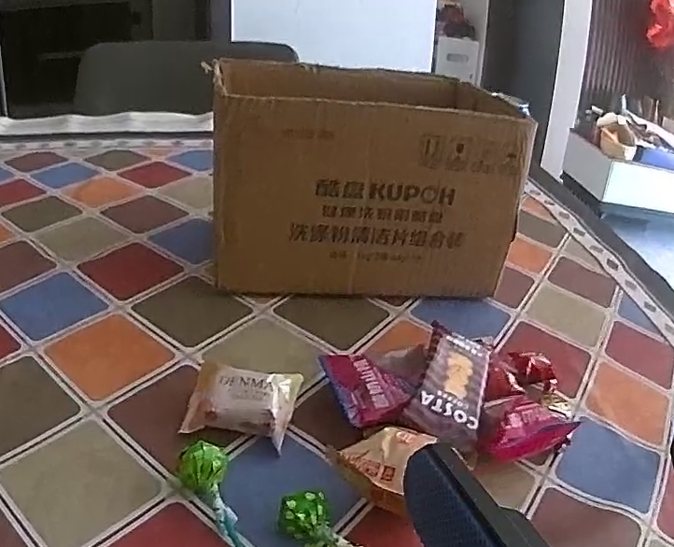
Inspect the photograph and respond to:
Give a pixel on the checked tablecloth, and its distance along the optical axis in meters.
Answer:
(7, 322), 0.352 meters

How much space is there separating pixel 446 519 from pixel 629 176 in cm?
260.8

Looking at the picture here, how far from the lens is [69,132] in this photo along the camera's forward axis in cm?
73.6

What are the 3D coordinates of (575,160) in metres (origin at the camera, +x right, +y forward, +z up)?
(1.166, 2.544, 0.520)

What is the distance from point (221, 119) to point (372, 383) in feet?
0.612

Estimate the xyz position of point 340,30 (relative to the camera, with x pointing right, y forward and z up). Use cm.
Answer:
(4.0, 151.8, 67.4)

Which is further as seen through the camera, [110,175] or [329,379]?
[110,175]

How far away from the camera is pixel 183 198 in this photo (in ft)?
1.856

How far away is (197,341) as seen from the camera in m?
0.370

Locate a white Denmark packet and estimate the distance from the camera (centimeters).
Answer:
(241, 401), 29.4 centimeters

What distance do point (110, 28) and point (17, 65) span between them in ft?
2.099

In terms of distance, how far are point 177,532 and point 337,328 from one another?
0.196 m

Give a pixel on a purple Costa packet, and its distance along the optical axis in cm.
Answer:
[451, 397], 31.1 cm

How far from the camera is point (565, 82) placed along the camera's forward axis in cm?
265.6

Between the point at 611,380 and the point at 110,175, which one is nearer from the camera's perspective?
the point at 611,380

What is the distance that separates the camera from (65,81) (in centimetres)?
308.4

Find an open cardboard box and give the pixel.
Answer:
[367,191]

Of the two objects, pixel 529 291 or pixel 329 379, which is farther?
pixel 529 291

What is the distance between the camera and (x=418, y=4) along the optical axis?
152.2cm

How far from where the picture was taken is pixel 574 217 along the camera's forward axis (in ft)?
2.147

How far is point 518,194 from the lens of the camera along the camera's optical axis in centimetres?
41.4
